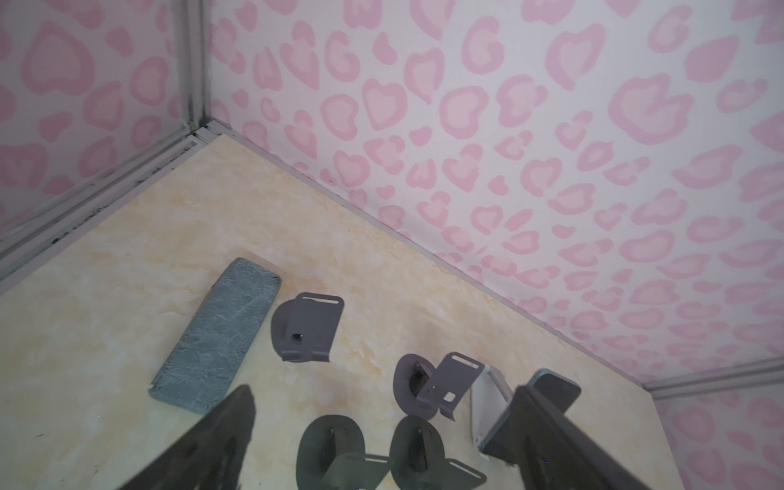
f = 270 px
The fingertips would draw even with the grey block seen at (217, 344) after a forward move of 16.0 cm.
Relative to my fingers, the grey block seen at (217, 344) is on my left.
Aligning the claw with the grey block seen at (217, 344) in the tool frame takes 18.1 cm to the left and 13.9 cm down.
